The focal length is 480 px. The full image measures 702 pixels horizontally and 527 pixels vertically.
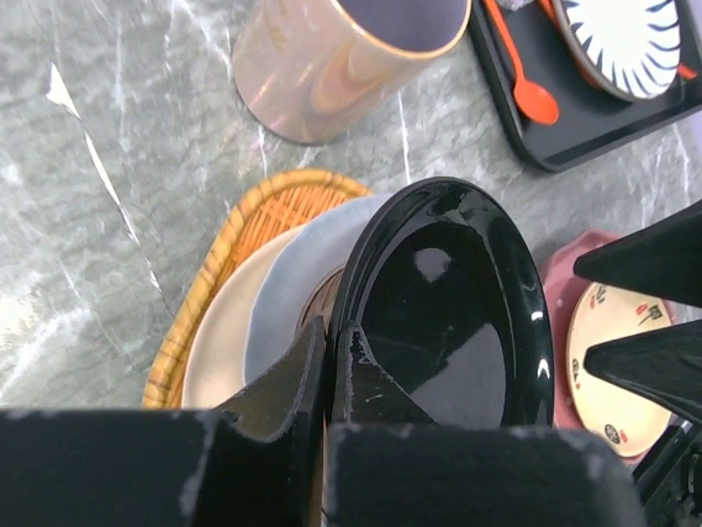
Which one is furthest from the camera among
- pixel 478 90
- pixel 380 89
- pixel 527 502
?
pixel 478 90

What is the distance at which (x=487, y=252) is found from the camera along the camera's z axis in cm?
21.4

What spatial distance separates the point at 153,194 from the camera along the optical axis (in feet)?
0.86

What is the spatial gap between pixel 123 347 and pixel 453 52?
0.32 meters

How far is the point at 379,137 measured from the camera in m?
0.34

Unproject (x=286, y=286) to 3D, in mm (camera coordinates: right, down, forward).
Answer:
(-29, 11, 223)

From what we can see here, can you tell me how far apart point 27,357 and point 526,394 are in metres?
0.23

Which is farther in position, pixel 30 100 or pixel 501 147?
pixel 501 147

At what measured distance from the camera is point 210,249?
251 mm

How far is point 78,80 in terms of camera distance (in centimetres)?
25.0

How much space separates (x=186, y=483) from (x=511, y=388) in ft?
0.69

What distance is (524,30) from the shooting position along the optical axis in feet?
1.39

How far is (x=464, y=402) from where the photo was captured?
0.651 feet

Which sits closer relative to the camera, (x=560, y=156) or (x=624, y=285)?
(x=624, y=285)

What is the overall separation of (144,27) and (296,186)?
0.398ft

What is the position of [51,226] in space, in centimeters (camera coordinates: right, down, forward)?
(-14.6, -1.8, 23.6)

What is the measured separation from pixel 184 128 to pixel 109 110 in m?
0.04

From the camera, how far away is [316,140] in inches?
11.75

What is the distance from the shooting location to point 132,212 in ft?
0.84

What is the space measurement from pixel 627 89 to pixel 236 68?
0.38 meters

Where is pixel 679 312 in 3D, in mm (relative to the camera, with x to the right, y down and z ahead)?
(341, 51, 492)

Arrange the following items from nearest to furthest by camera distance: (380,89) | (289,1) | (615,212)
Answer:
1. (289,1)
2. (380,89)
3. (615,212)

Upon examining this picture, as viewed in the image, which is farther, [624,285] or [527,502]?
[624,285]
